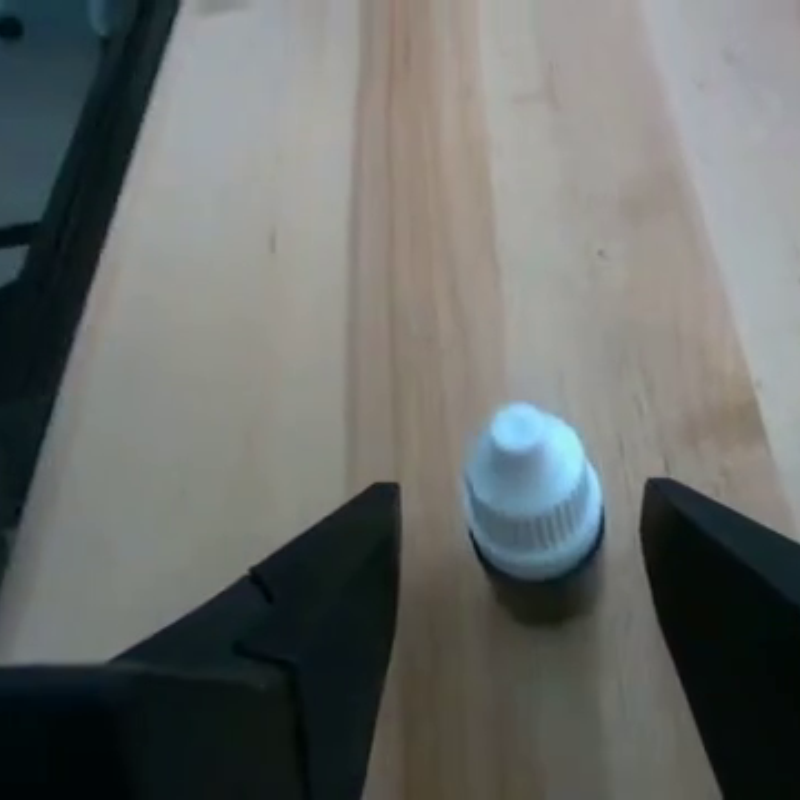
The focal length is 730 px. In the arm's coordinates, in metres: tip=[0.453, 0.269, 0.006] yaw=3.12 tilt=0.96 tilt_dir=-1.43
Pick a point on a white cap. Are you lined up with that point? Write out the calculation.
White cap: pixel (536, 523)
Spot straight below the gripper: (538, 520)
Error right in the image: about 0.002 m
Error up in the image: about -0.011 m
Image right, in the arm's axes = (cos(yaw), sin(yaw)) = (cos(3.12), sin(3.12)) = (-1.000, 0.022)
Image up, in the arm's axes = (-sin(yaw), cos(yaw)) = (-0.022, -1.000)
Move = error right * image right + error up * image up = 0.002 * (-1.000, 0.022) + (-0.011) * (-0.022, -1.000) = (-0.002, 0.011) m
Target = tip + move = (0.453, 0.269) + (-0.002, 0.011) = (0.451, 0.280) m
Length of the move = sqrt((-0.002)^2 + 0.011^2) = 0.011 m
Lined up (within 0.02 m)? 0.011 < 0.02, so yes
